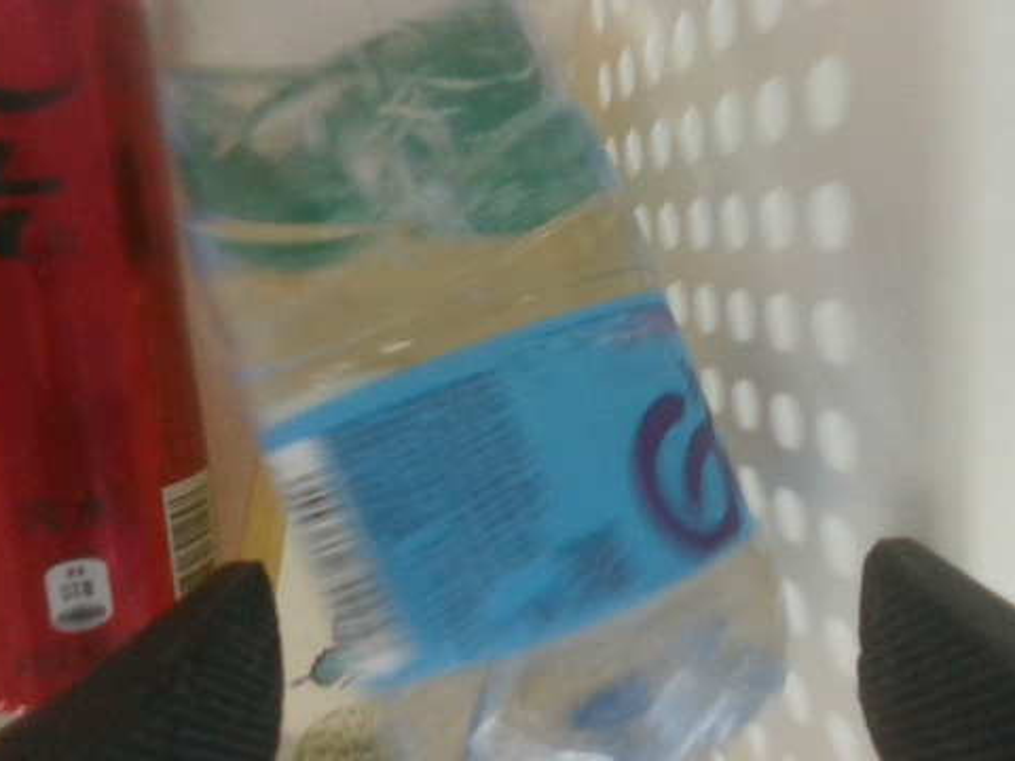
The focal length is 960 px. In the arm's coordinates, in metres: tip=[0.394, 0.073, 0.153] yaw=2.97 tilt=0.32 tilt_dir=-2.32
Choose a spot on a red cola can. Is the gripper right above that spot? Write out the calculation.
Red cola can: pixel (17, 341)
Spot straight below the gripper: (525, 543)
Offset right in the picture: about -0.083 m
Offset up in the picture: about 0.036 m
Picture right, in the arm's axes = (cos(yaw), sin(yaw)) = (cos(2.97), sin(2.97)) = (-0.985, 0.171)
Picture up, in the arm's axes = (-sin(yaw), cos(yaw)) = (-0.171, -0.985)
Move = offset right * picture right + offset up * picture up = -0.083 * (-0.985, 0.171) + 0.036 * (-0.171, -0.985) = (0.076, -0.050) m
Target = tip + move = (0.394, 0.073) + (0.076, -0.050) = (0.470, 0.023) m
Length of the move = sqrt(0.076^2 + (-0.050)^2) = 0.091 m
Lined up (within 0.02 m)? 0.091 >= 0.02, so no
